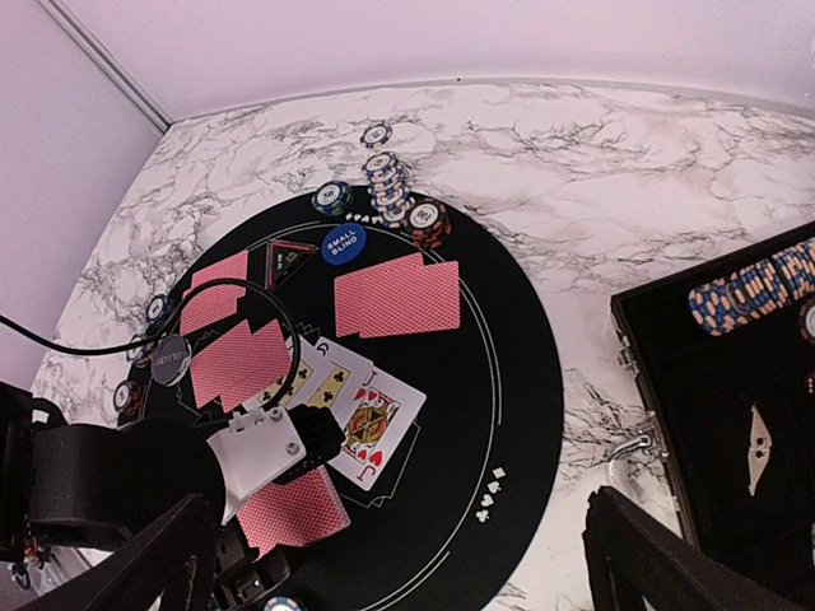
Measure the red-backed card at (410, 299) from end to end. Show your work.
Physical span ≈ 8.8 cm
Edge pixels: (361, 305), (458, 294)
Apparent span = √((458 − 361)² + (305 − 294)²) = 98 px
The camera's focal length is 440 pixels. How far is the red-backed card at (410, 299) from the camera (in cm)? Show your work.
Distance from the camera = focal length × physical span / apparent span = 440 × 8.8 / 98 = 39.5 cm
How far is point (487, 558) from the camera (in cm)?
26.2
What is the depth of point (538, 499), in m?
0.269
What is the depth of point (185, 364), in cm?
43.8
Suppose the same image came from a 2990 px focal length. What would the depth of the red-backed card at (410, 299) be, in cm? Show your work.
Distance from the camera = focal length × physical span / apparent span = 2990 × 8.8 / 98 = 268.5 cm
